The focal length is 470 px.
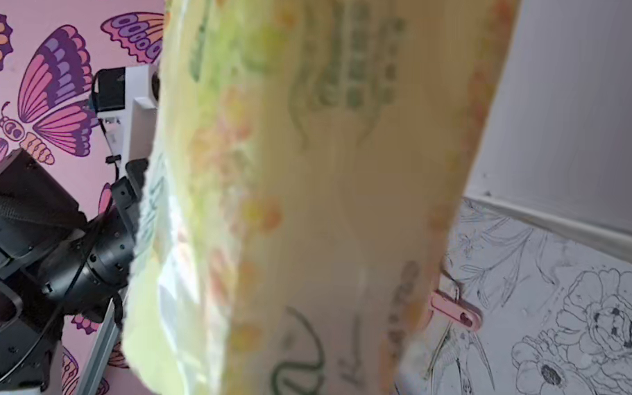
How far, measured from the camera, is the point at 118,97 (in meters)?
0.320

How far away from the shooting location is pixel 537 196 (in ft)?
0.593

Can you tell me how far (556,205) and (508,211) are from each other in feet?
0.076

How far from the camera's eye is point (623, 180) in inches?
6.10

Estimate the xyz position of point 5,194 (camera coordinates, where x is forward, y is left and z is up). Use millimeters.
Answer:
(289, 202, 2)

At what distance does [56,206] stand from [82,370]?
22.34 inches

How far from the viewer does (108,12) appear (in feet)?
2.084

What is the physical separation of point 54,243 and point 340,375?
306 millimetres

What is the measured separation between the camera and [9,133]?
25.22 inches

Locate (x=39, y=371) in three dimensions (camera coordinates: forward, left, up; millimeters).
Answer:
(334, 199, -114)

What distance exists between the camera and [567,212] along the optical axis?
168mm

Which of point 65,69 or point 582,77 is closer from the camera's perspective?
point 582,77

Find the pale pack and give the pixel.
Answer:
(329, 161)

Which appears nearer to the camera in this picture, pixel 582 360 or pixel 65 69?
pixel 582 360

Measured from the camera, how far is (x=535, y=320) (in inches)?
22.40

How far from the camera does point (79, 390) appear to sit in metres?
0.769

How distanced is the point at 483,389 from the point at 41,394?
481 mm
